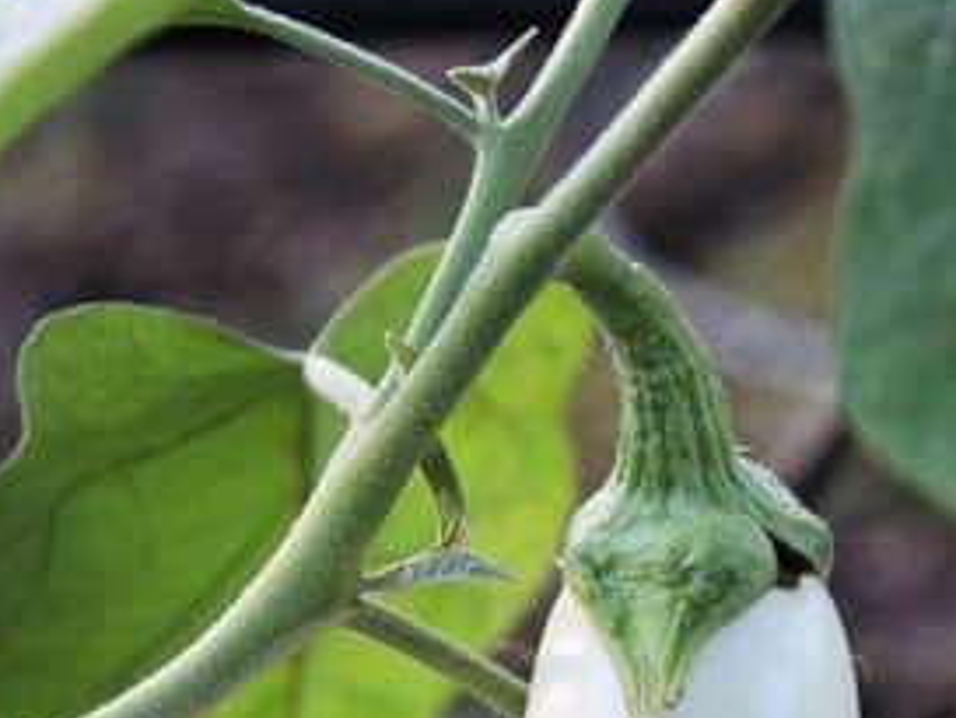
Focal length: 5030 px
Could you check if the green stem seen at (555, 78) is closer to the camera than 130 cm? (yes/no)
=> yes
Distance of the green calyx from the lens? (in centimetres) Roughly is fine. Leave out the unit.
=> 63
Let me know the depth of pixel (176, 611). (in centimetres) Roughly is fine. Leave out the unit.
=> 75
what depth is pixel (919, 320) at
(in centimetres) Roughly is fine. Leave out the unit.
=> 55
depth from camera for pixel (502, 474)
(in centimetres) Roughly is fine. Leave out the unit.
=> 79
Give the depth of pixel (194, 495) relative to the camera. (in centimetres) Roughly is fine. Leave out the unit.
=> 75
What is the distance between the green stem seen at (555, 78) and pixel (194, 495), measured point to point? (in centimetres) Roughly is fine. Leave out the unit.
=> 16
